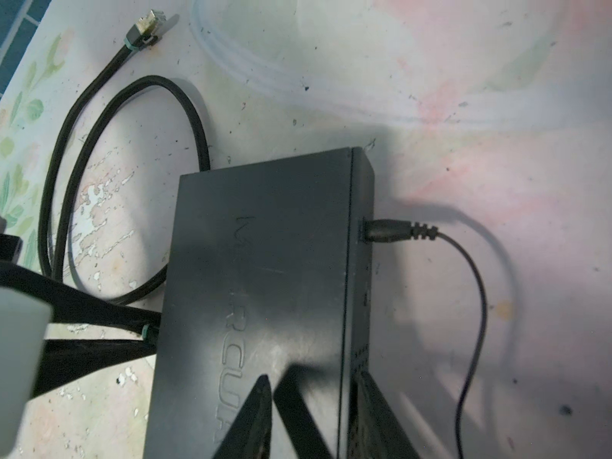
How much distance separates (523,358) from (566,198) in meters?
0.057

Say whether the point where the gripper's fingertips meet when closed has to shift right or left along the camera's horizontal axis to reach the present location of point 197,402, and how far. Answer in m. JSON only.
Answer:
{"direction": "left", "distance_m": 0.046}

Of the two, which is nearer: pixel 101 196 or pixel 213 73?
pixel 213 73

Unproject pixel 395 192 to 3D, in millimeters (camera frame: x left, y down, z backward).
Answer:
(-42, -16, -120)

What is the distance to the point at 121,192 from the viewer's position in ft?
0.715

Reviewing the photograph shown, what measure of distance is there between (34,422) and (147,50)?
0.320 metres

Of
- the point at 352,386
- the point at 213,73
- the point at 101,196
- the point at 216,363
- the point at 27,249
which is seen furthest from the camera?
the point at 27,249

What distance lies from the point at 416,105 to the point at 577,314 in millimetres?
98

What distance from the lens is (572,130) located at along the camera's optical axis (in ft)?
0.315

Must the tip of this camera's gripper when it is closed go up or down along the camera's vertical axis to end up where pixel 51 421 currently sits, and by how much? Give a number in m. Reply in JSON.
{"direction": "down", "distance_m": 0.094}

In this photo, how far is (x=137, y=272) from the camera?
0.628ft

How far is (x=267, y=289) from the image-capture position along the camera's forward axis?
104 mm

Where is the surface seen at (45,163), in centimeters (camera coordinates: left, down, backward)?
(29.1, -6.8, -29.5)

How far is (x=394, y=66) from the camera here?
0.431 ft

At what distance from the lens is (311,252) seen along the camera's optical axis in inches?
3.91

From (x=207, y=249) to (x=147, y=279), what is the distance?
0.096 m

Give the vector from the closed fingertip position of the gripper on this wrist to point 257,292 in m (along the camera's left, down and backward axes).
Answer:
(0.020, -0.030, -0.013)

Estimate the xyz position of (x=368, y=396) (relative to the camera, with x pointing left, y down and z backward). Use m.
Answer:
(-0.020, 0.049, -0.079)

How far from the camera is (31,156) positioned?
31.6 cm

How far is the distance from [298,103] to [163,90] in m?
0.133

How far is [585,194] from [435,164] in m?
0.050

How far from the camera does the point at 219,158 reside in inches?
6.83

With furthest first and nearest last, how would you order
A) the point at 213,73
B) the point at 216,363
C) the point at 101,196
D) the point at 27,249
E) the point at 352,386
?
the point at 27,249 > the point at 101,196 > the point at 213,73 > the point at 216,363 > the point at 352,386

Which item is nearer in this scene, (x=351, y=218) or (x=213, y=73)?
(x=351, y=218)

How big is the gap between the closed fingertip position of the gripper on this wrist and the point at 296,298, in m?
0.030

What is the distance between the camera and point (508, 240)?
0.322 ft
